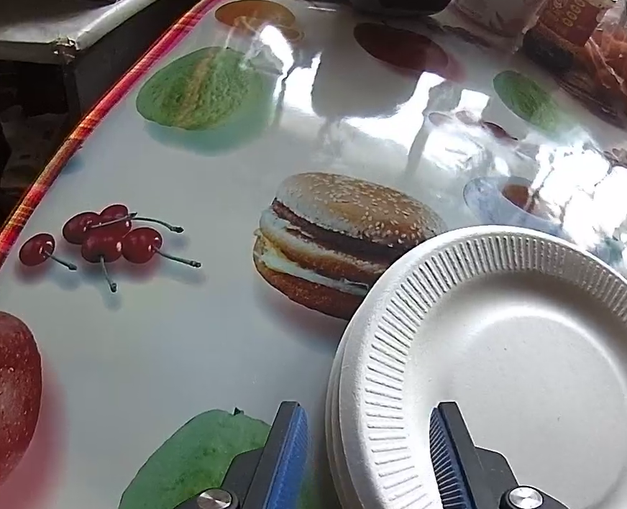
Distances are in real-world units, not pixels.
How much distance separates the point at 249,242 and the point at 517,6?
411 mm

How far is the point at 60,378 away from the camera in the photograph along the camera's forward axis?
5.69 inches

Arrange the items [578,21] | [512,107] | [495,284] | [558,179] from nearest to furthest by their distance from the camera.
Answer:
[495,284] < [558,179] < [512,107] < [578,21]

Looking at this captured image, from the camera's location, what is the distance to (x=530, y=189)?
259 mm

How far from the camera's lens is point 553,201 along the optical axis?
257 millimetres

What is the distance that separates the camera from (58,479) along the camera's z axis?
0.124 meters

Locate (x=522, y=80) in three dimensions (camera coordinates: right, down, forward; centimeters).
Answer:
(18.8, -16.9, 35.8)

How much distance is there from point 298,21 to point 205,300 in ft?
0.847

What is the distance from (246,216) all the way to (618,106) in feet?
1.497

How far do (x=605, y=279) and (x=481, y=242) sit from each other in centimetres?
7.1

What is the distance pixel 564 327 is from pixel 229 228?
0.161 metres

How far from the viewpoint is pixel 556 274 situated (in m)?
0.188

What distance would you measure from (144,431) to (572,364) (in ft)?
0.593

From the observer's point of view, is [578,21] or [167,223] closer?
[167,223]

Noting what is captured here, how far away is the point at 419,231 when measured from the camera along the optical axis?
0.216m

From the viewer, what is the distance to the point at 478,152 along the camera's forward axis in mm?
267

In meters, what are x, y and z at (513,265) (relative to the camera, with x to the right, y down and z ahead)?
(0.091, 0.004, 0.187)

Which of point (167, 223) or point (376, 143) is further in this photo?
point (376, 143)

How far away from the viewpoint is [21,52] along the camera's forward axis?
28.3cm

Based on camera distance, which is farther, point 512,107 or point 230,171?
point 512,107

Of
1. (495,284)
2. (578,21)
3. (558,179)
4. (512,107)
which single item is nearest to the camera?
(495,284)

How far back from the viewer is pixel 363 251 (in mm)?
203

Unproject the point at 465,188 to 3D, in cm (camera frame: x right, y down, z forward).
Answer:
(8.7, -3.9, 24.3)
